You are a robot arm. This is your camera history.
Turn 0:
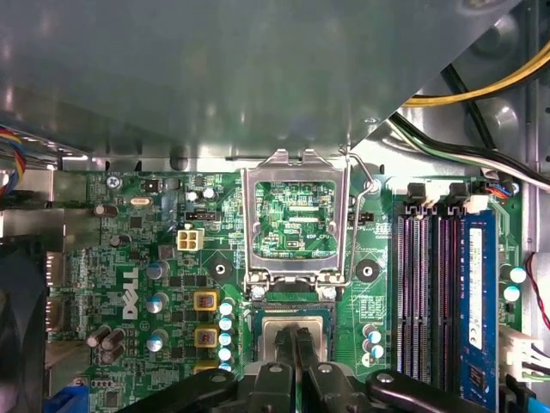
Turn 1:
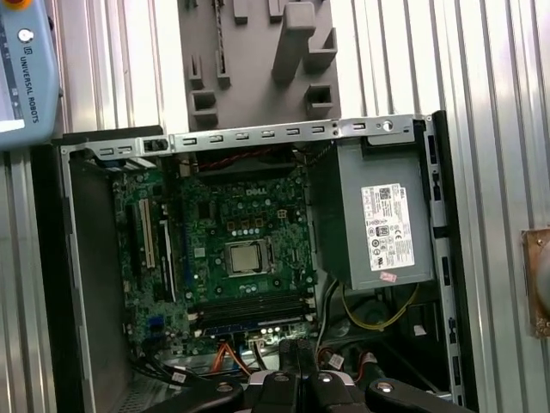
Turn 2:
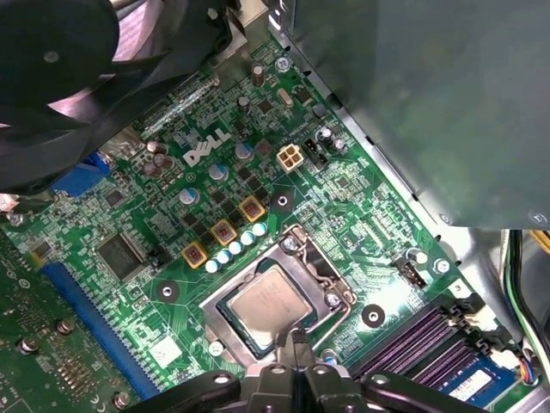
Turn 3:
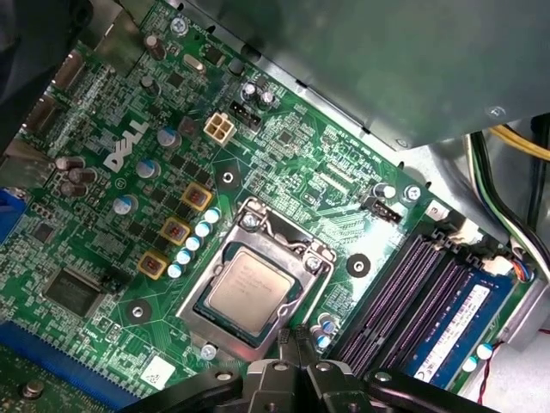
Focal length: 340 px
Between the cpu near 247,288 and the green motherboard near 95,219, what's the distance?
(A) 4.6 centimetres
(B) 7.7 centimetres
B
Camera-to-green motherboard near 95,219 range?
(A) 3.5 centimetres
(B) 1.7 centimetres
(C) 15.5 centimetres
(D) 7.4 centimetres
C
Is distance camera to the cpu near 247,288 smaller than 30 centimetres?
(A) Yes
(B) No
A
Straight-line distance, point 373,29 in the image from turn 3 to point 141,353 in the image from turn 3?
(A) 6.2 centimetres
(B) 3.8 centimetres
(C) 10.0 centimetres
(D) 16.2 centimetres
D
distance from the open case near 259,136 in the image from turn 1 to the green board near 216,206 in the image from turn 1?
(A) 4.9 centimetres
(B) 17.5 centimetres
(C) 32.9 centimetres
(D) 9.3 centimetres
B
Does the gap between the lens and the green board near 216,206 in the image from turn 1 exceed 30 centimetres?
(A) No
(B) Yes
B
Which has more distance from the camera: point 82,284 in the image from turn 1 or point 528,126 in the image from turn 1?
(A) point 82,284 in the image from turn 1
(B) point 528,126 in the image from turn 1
B
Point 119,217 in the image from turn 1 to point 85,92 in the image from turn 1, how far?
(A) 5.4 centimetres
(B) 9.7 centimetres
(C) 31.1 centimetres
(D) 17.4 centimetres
D
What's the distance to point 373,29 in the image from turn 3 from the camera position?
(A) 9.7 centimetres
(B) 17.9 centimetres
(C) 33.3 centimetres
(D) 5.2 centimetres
A
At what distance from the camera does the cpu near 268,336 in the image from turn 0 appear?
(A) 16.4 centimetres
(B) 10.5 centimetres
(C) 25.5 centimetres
A
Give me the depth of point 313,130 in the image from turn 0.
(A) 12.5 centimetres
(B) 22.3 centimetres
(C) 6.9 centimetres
A
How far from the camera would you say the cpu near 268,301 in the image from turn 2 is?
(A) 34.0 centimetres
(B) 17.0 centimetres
B
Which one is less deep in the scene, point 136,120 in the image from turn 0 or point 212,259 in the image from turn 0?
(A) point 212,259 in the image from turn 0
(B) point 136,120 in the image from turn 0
B
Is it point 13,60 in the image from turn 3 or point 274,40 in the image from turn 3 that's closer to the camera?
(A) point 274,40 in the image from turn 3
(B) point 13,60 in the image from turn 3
B
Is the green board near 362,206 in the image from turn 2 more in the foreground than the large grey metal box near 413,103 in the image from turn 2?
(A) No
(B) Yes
A
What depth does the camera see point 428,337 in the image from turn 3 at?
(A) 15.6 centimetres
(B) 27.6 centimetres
A
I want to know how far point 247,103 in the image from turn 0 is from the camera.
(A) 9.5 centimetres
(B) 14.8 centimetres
A
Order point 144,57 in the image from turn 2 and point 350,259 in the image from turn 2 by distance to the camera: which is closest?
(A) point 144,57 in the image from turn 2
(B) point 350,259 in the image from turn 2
A
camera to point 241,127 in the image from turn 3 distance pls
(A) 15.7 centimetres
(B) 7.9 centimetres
A
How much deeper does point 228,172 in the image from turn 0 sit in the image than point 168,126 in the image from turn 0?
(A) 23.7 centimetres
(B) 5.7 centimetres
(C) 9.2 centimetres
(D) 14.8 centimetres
B
